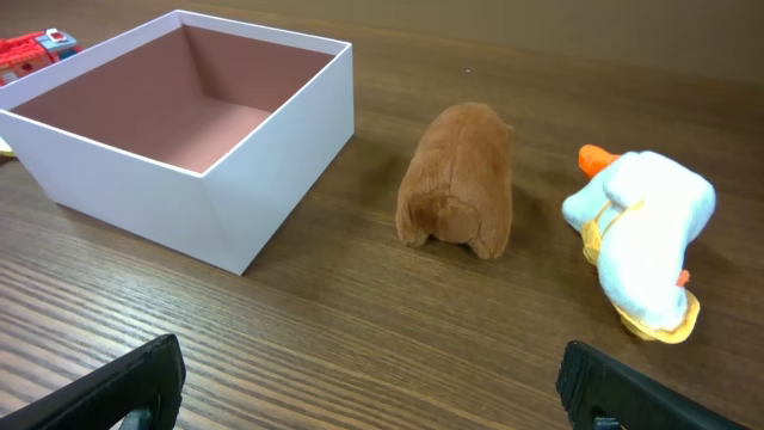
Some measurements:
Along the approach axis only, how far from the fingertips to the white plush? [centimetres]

12.4

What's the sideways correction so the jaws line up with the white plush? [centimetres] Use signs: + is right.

+15.4

